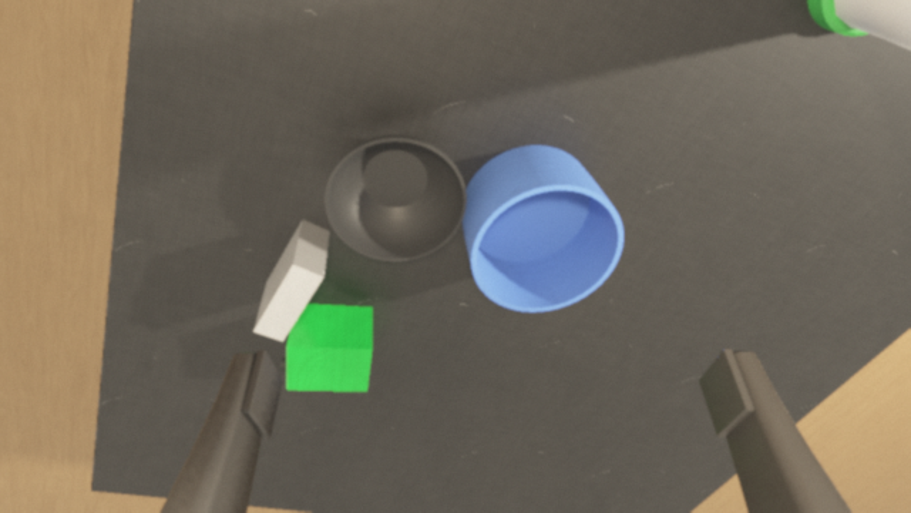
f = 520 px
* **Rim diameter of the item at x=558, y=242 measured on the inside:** 4.8 in
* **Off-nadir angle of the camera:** 37°
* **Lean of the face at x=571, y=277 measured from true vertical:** 0°
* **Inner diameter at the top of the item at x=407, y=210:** 4.4 in
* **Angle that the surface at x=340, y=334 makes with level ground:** 90°
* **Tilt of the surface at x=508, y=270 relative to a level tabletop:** 88°
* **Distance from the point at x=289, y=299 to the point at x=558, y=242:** 10.4 in
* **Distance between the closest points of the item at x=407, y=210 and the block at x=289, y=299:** 1.1 in
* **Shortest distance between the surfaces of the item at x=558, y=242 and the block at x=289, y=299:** 4.9 in
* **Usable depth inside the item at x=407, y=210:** 1.7 in
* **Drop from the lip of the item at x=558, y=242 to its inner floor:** 2.8 in
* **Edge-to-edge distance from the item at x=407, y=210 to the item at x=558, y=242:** 0.3 in
